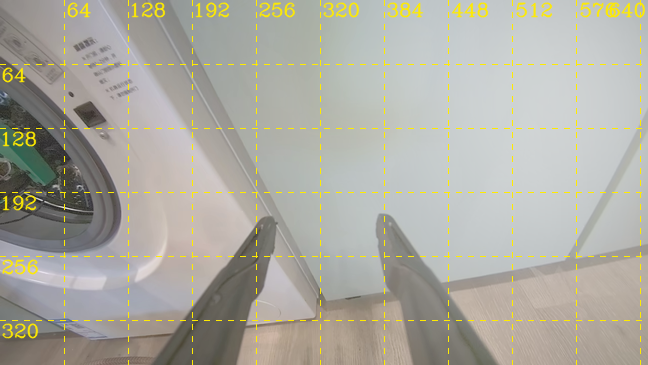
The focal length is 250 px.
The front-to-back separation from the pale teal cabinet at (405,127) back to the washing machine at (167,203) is 47 millimeters.
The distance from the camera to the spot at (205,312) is 63 millimeters.
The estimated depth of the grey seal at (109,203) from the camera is 314 millimeters.
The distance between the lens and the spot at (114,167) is 277 millimeters.
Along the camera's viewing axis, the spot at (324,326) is 499 millimeters out.
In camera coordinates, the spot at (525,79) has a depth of 213 millimeters.
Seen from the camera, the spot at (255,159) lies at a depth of 256 millimeters.
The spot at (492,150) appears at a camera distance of 260 millimeters.
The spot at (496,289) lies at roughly 474 millimeters from the camera.
